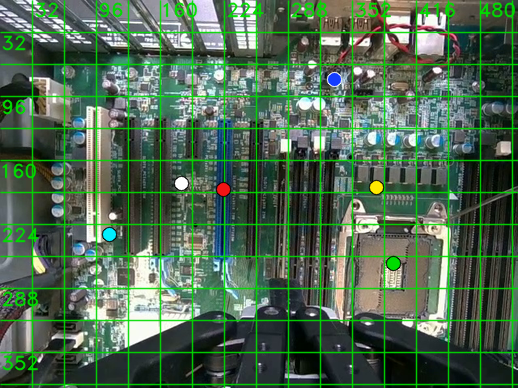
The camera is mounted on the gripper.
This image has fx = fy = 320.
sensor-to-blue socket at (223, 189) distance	20.7 centimetres.
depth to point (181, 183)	21.1 centimetres.
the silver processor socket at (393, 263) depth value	21.4 centimetres.
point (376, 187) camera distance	21.2 centimetres.
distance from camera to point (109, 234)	20.8 centimetres.
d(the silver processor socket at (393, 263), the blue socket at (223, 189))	12.4 centimetres.
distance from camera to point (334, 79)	19.2 centimetres.
